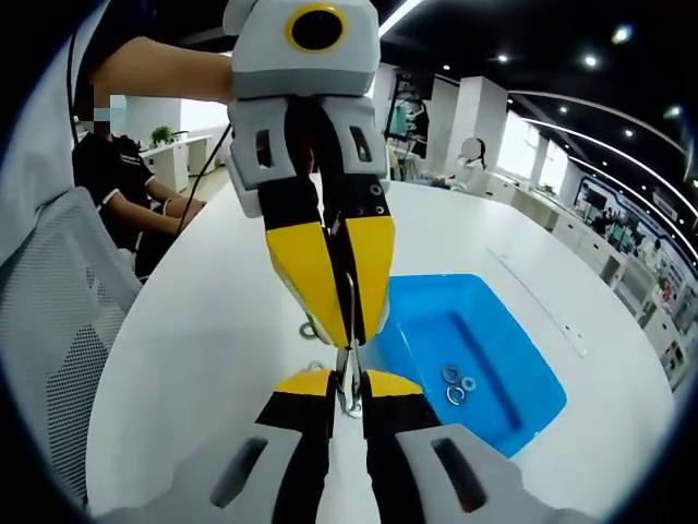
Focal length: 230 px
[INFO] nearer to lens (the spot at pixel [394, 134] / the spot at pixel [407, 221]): the spot at pixel [407, 221]
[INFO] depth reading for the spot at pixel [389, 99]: 1.612 metres
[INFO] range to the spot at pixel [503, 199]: 2.560 metres
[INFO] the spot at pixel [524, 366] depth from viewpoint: 0.145 metres
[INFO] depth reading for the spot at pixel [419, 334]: 0.211 metres
